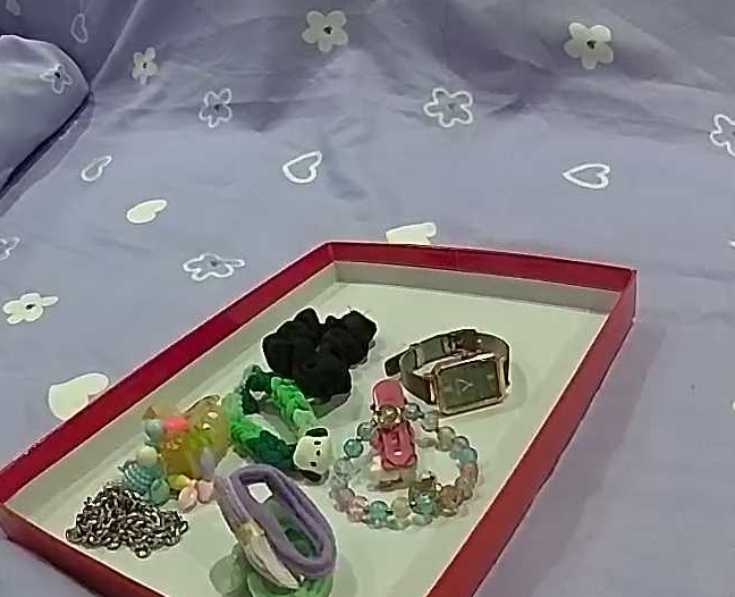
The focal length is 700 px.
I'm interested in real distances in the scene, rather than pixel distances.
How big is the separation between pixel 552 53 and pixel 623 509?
0.435 meters

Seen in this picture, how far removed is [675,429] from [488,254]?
0.167m

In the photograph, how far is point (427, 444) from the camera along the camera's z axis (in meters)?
0.294

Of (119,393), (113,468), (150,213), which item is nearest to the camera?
(113,468)

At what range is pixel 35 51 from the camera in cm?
77.3

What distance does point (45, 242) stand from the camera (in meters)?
0.584

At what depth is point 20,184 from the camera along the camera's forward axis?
0.721 m

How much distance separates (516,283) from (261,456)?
193 mm

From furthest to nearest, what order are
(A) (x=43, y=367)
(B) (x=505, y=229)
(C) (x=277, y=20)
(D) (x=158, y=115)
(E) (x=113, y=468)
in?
(D) (x=158, y=115)
(C) (x=277, y=20)
(B) (x=505, y=229)
(A) (x=43, y=367)
(E) (x=113, y=468)

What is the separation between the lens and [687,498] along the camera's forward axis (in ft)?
0.818

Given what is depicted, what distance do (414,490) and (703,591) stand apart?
117 mm

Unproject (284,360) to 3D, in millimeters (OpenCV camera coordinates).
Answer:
(-41, 31, 342)

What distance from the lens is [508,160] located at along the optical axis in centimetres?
54.2

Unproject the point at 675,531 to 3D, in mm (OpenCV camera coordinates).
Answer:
(119, 79, 235)

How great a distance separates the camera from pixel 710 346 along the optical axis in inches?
13.34

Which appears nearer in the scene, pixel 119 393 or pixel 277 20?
pixel 119 393

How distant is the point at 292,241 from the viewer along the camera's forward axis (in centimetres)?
51.7

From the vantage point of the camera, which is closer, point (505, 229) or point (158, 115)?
point (505, 229)

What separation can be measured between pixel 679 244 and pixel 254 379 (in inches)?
11.16

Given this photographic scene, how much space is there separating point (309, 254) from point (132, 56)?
0.451 metres

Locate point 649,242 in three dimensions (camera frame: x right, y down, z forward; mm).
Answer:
(184, -43, 430)

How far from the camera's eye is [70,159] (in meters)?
0.729
